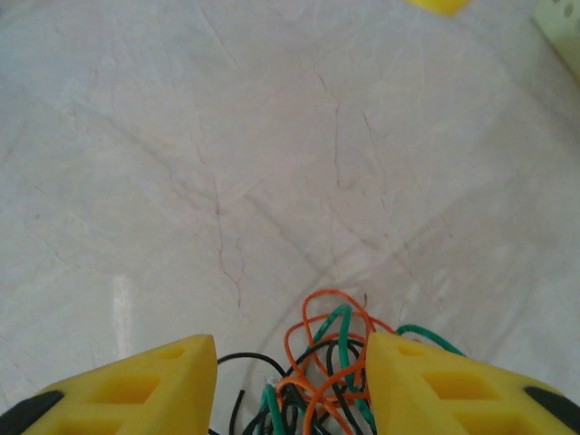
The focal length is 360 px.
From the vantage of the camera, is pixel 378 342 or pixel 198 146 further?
pixel 198 146

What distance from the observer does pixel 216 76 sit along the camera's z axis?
233 millimetres

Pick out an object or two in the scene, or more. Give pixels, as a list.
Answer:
- cables (330, 376)

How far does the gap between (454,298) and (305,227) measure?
79 mm

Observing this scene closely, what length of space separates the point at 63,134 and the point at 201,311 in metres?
0.142

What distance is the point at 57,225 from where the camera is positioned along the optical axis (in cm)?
18.8

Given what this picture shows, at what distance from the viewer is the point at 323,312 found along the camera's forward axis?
0.546 ft

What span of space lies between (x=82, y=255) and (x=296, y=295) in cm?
11.1

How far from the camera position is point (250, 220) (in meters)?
0.188

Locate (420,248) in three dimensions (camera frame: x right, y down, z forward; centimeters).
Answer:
(6.8, 1.5, 17.9)

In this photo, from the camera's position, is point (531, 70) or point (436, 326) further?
point (531, 70)

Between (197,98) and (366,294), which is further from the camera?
(197,98)

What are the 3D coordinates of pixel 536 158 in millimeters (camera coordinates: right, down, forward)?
(143, -35, 202)

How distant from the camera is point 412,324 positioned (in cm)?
16.3

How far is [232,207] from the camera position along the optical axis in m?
0.191

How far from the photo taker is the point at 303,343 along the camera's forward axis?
16.1cm

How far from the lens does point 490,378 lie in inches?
2.59

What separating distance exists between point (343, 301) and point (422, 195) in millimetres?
74
